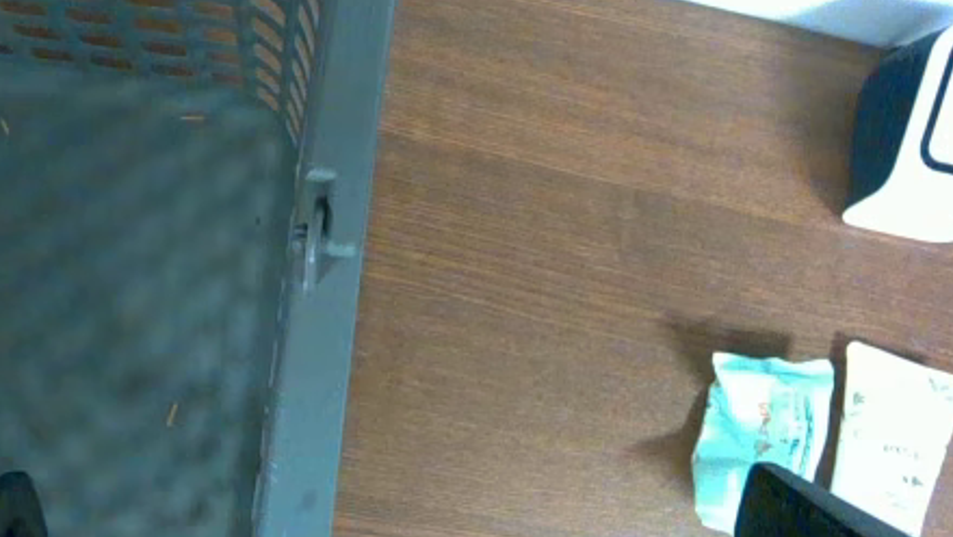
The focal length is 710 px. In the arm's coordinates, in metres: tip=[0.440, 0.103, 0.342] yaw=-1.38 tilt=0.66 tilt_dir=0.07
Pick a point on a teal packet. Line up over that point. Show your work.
Teal packet: pixel (772, 395)
Where the gripper would land: (343, 422)
Gap right in the image ≈ 0.265 m
Gap up in the image ≈ 0.018 m
Image right, in the arm's axes = (cos(yaw), sin(yaw)) = (cos(-1.38), sin(-1.38)) = (0.190, -0.982)
Image up, in the arm's axes = (-sin(yaw), cos(yaw)) = (0.982, 0.190)
Move = gap right × image right + gap up × image up = 0.265 × (0.190, -0.982) + 0.018 × (0.982, 0.190) = (0.068, -0.257) m
Target = tip + move = (0.440, 0.103) + (0.068, -0.257) = (0.508, -0.154) m
Distance to move = √(0.068² + (-0.257)²) = 0.266 m
Lined up before moving (within 0.02 m)? 0.266 ≥ 0.02, so no
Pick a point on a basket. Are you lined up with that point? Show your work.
Basket: pixel (44, 61)
Where the gripper would land: (343, 422)
Gap right in the image ≈ -0.190 m
Gap up in the image ≈ 0.216 m
Image right, in the arm's axes = (cos(yaw), sin(yaw)) = (cos(-1.38), sin(-1.38)) = (0.190, -0.982)
Image up, in the arm's axes = (-sin(yaw), cos(yaw)) = (0.982, 0.190)
Move = gap right × image right + gap up × image up = -0.190 × (0.190, -0.982) + 0.216 × (0.982, 0.190) = (0.176, 0.228) m
Target = tip + move = (0.440, 0.103) + (0.176, 0.228) = (0.616, 0.331) m
Distance to move = √(0.176² + 0.228²) = 0.288 m
Lined up (within 0.02 m)? 0.288 ≥ 0.02, so no
